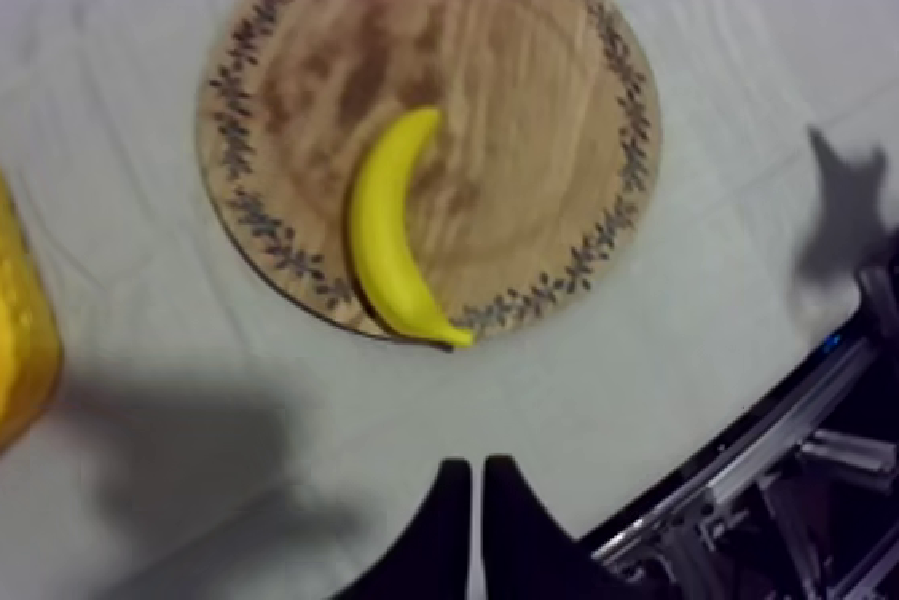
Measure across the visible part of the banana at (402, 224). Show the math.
Actual size ≈ 13.2 cm
Edges: (388, 130), (419, 338)
Size in pixels = sqrt((419 - 388)^2 + (338 - 130)^2) = 210 px
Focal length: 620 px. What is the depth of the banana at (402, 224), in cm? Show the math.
Depth = focal length * actual size / size in pixels = 620 * 13.2 / 210 = 39.0 cm
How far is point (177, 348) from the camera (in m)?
0.369
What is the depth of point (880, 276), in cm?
43.8
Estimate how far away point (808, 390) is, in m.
0.433
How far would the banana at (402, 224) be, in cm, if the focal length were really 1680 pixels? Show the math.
Depth = focal length * actual size / size in pixels = 1680 * 13.2 / 210 = 105.6 cm
